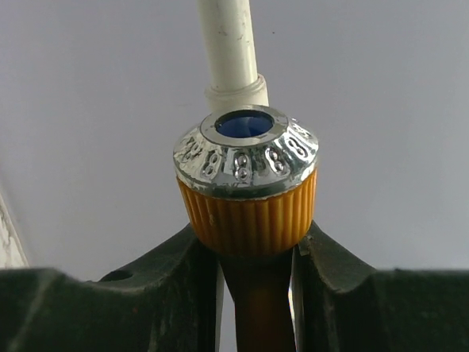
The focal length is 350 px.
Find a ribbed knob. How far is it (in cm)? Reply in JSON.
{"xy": [246, 153], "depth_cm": 8.5}
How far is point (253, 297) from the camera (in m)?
0.105
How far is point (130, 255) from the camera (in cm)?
63.1
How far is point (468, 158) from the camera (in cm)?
68.8
